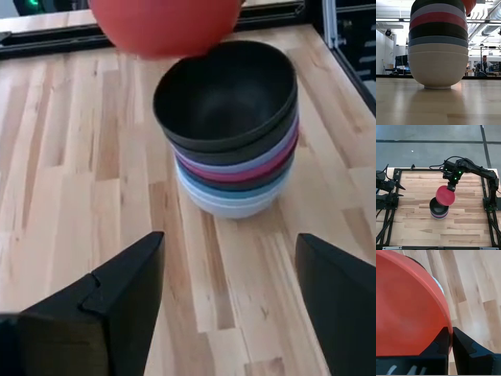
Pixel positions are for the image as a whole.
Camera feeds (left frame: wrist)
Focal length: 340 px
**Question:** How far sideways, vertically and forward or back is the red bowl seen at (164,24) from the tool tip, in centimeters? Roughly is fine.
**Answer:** 5 cm to the left, 9 cm up and 23 cm forward.

